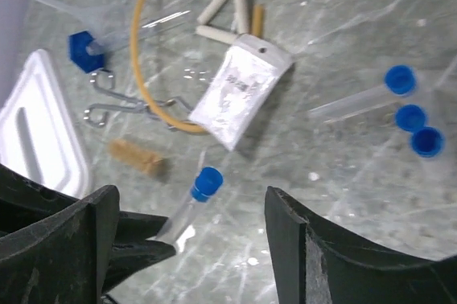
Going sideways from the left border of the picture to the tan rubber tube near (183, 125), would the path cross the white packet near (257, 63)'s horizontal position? No
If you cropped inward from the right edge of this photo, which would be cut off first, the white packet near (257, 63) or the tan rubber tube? The white packet
